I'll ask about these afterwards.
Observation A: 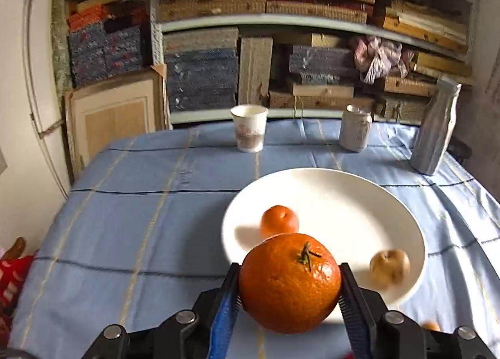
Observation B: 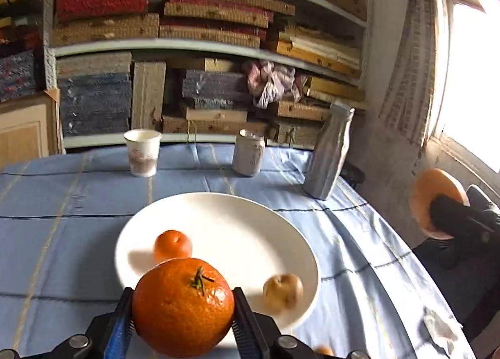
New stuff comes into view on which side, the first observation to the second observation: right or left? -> right
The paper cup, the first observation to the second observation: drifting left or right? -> left
